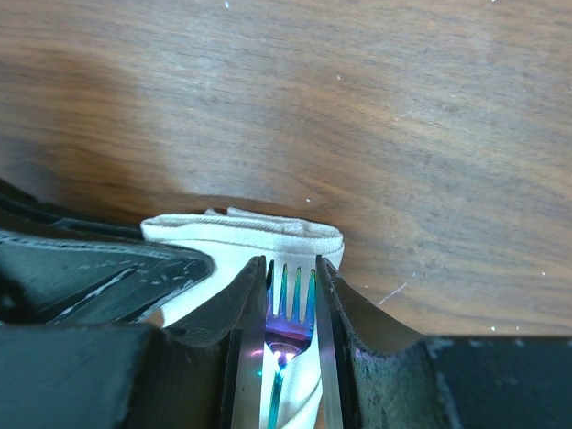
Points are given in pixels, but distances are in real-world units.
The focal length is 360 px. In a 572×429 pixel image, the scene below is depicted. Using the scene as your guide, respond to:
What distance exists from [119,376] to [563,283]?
0.209 m

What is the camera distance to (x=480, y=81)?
0.502 feet

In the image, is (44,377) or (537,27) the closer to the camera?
(44,377)

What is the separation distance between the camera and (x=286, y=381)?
187 millimetres

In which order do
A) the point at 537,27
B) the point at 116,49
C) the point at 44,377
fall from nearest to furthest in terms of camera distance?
the point at 44,377
the point at 537,27
the point at 116,49

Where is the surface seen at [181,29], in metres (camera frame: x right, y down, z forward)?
(-0.047, -0.083, 0.164)

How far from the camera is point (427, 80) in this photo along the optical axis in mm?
156

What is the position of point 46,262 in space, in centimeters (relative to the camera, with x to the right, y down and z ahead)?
(-9.5, 1.9, 14.3)

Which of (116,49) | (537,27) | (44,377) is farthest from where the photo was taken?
(116,49)

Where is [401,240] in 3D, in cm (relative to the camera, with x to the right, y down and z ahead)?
(5.7, 1.3, 17.8)

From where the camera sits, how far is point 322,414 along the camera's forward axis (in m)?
0.214

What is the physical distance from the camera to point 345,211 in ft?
0.584

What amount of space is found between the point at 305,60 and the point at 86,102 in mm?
110

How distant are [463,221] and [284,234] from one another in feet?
0.284

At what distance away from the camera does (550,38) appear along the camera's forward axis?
0.145 m

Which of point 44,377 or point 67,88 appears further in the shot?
point 67,88

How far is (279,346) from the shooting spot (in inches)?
6.33

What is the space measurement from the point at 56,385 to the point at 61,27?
19.3cm

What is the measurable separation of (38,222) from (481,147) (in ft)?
0.648

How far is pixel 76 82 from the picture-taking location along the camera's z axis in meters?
0.178

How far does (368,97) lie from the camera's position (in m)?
0.161

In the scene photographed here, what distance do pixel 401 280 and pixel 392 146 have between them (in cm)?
6.9

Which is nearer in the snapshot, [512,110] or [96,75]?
[512,110]
